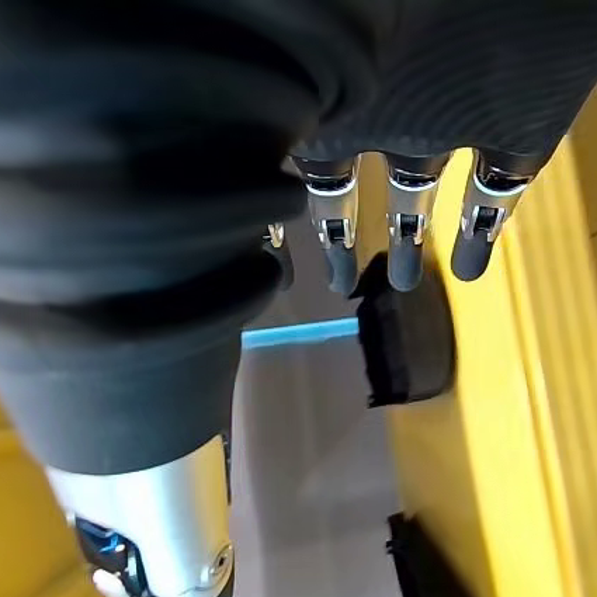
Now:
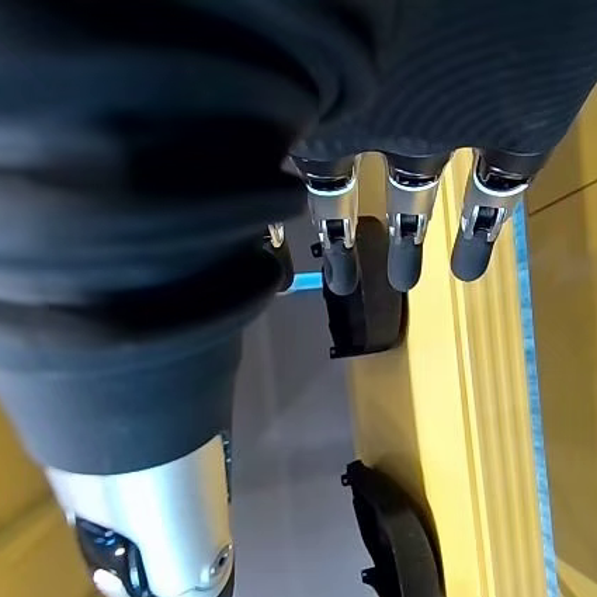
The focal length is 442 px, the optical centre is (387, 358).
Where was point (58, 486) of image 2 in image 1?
on the gripper
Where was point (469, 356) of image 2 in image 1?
[546, 401]
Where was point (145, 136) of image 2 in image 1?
on the gripper
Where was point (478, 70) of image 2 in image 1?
on the gripper
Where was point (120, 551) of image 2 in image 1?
on the gripper
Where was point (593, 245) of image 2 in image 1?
out of view
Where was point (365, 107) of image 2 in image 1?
on the gripper
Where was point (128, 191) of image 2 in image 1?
on the gripper
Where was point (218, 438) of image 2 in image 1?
on the gripper
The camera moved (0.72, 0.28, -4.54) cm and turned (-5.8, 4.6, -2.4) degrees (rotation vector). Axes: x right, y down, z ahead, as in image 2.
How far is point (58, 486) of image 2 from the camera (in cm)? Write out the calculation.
Same point in image 1: it moves with the camera, so can't triangulate
Estimated depth ≈ 6.5 cm
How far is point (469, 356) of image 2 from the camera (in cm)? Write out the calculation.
Same point in image 1: (546, 401)
Lens distortion: small
With the camera's turn undone = (546, 401) rotated by (5.8, -4.6, 2.4) degrees = (505, 361)
Disparity in x = 505 - 469 = 36 px
Pixels from centre = 505 - 387 = 118 px
Depth = (focal length × move right - pixels from centre × move ahead) / disparity = (442 × 0.72 - 118 × (-4.54)) / 36 = (318.24 - (-535.72)) / 36 = 853.96 / 36 = 23.7 cm
